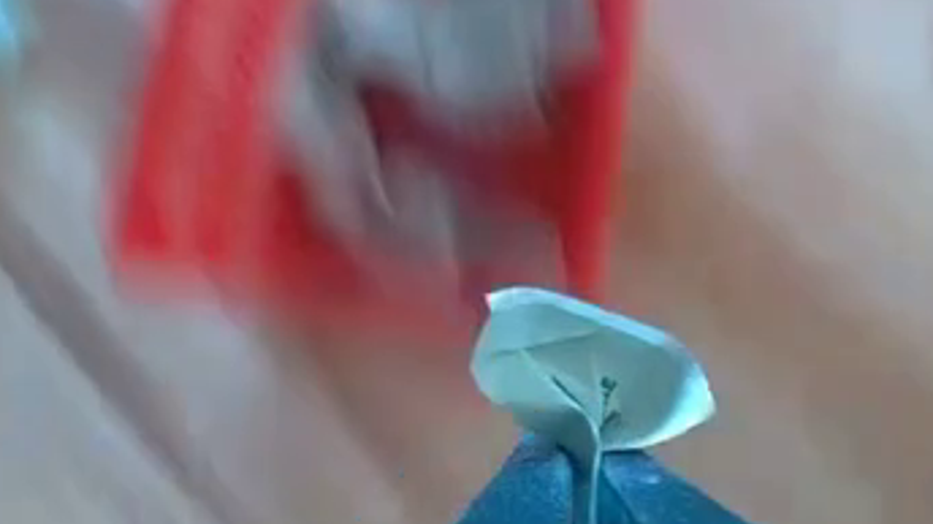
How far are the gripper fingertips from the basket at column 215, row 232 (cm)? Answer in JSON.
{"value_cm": 14.9}
